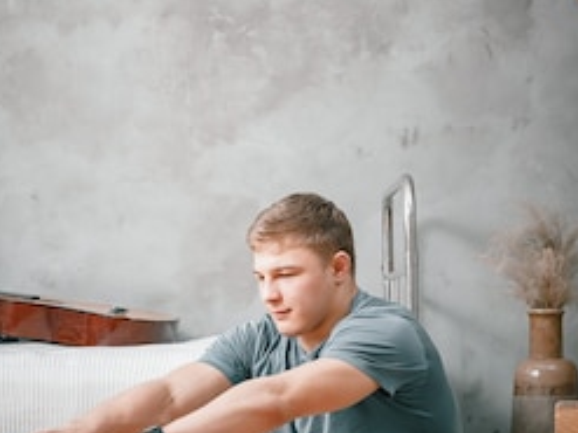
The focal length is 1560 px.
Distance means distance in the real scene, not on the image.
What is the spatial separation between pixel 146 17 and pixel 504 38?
1.01 metres

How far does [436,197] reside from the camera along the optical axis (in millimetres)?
4401

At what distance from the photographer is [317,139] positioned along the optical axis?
4408 mm

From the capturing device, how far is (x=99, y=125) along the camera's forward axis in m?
4.39

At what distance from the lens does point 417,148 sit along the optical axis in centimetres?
441

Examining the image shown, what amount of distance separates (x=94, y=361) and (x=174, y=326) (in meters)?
0.72

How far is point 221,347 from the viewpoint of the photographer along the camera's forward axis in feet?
9.69

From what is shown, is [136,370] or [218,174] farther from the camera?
[218,174]

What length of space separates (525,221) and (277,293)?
1.75m

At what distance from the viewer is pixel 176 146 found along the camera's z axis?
173 inches

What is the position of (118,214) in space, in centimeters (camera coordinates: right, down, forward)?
(-48, -1, 438)

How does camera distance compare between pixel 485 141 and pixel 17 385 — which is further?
pixel 485 141

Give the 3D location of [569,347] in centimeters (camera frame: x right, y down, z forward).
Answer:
(79, 37, 438)

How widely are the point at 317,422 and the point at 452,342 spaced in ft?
5.31

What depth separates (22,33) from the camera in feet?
14.4

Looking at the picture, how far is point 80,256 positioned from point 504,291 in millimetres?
1196

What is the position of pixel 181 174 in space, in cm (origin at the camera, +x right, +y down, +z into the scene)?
(-30, -12, 439)

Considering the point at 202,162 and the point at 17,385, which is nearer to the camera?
the point at 17,385

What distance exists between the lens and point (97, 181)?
14.4ft

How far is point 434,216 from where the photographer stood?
4399 mm

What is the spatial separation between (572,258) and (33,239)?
4.86 ft
